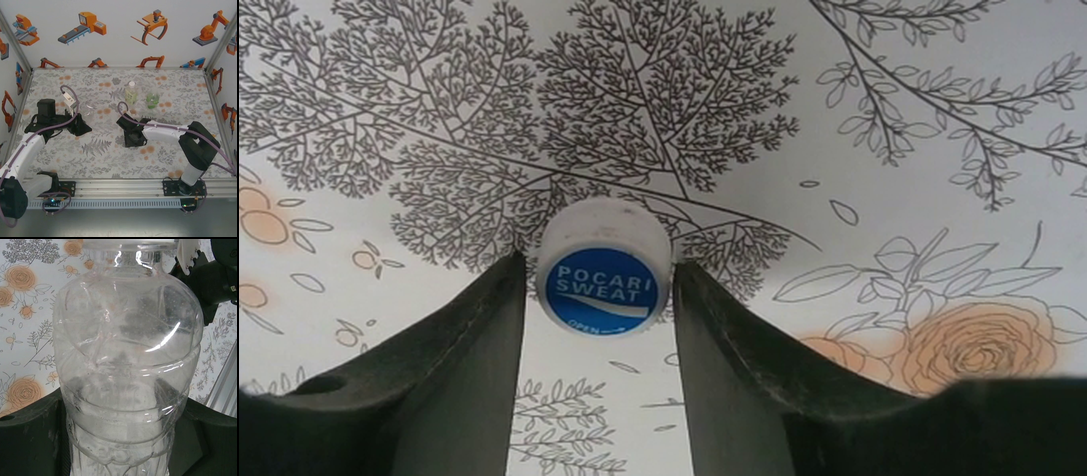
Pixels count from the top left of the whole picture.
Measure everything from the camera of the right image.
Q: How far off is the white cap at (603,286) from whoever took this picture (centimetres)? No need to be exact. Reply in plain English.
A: The depth at the white cap at (603,286) is 13 cm.
